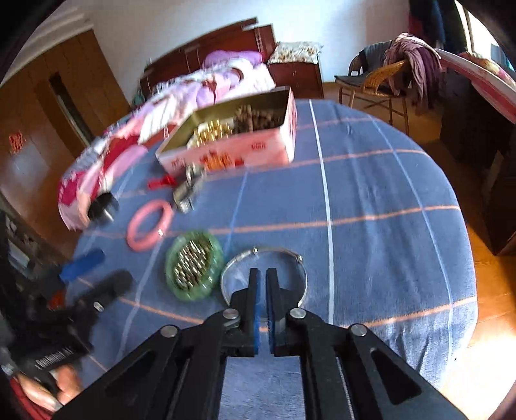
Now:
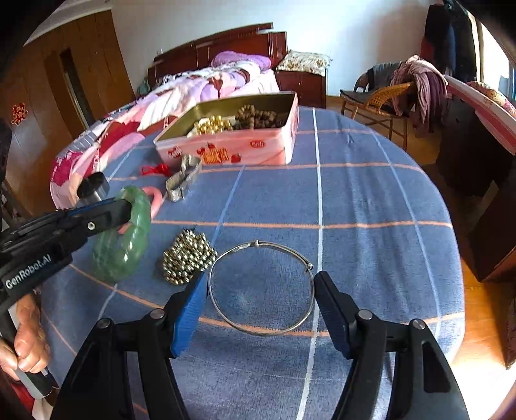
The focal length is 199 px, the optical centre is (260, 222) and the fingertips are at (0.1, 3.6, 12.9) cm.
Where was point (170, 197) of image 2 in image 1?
[179, 209]
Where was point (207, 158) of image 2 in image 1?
[211, 165]
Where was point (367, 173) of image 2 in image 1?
[370, 162]
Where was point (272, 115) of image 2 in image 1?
[269, 114]
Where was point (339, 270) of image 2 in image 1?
[350, 264]
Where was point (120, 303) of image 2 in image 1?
[145, 317]
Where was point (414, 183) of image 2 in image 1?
[418, 167]
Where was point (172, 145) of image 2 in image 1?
[174, 156]
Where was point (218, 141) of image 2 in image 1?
[219, 147]
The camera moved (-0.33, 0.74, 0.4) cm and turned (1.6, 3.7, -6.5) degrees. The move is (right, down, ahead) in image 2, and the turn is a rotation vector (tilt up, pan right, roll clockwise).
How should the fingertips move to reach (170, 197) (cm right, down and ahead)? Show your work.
In image 1: (179, 209)
Lens distortion: small
Corrected for the turn = (179, 209) rotated by (-1.6, -3.7, 6.5) degrees = (166, 204)
Disparity in y = 204 − 197 = 7 px, too small to triangulate
Depth ≈ 21.4 cm
Right of the camera ≈ -10.5 cm
Down from the camera ≈ -2.9 cm
Offset = (right, down, depth) − fingertips = (-10.5, -2.9, 21.4) − (0.1, 3.6, 12.9) = (-10.6, -6.5, 8.5) cm
Would closing now pinch that exact spot? no
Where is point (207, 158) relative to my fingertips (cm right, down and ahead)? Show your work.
In image 1: (211, 165)
Lens distortion: small
Corrected for the turn = (211, 165) rotated by (-1.6, -3.7, 6.5) degrees = (204, 164)
Disparity in y = 164 − 158 = 6 px, too small to triangulate
Depth ≈ 24.9 cm
Right of the camera ≈ -7.0 cm
Down from the camera ≈ -8.5 cm
Offset = (right, down, depth) − fingertips = (-7.0, -8.5, 24.9) − (0.1, 3.6, 12.9) = (-7.1, -12.1, 12.0) cm
Would closing now pinch that exact spot? no
